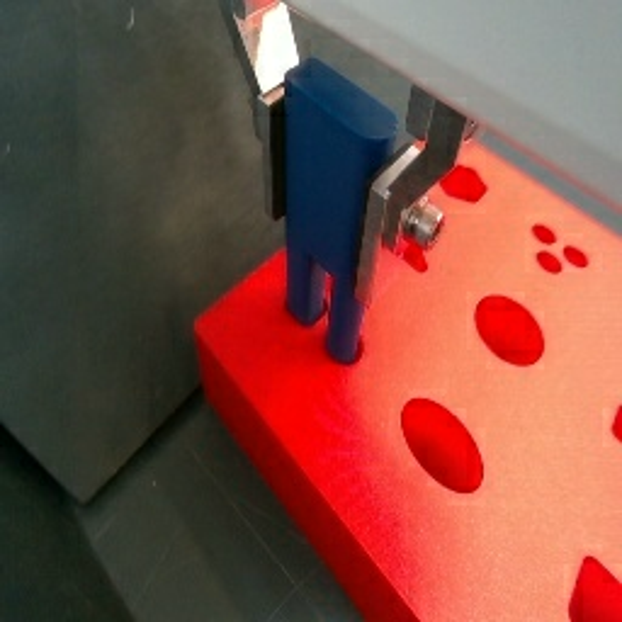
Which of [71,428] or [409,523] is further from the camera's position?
[71,428]

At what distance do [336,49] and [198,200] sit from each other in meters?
0.143

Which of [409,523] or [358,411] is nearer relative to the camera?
[409,523]

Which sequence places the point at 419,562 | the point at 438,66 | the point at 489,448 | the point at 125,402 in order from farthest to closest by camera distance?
1. the point at 125,402
2. the point at 489,448
3. the point at 419,562
4. the point at 438,66

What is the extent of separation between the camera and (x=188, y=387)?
0.208 metres

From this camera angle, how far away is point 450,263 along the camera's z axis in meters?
0.215

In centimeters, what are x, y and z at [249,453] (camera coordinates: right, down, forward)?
(-2.8, 5.4, 19.6)

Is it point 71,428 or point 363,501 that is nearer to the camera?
point 363,501

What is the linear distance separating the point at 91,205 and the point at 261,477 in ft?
0.426

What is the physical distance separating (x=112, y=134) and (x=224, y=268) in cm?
7.6

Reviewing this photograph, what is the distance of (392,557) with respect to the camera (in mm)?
137

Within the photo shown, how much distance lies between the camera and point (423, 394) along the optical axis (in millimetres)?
171

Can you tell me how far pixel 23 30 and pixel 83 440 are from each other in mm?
138

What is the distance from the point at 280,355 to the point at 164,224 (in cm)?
8.3

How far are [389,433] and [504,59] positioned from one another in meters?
0.120

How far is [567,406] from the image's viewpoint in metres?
0.175

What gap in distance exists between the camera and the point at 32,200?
164mm

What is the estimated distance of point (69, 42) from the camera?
17.3 cm

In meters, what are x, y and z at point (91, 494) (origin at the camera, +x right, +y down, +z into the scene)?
(-0.100, 0.064, 0.178)

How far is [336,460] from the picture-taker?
0.502 ft

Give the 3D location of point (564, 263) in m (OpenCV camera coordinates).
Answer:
(0.155, -0.022, 0.224)

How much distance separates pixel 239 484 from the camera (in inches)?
7.64

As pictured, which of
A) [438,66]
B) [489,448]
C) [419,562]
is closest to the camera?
[438,66]
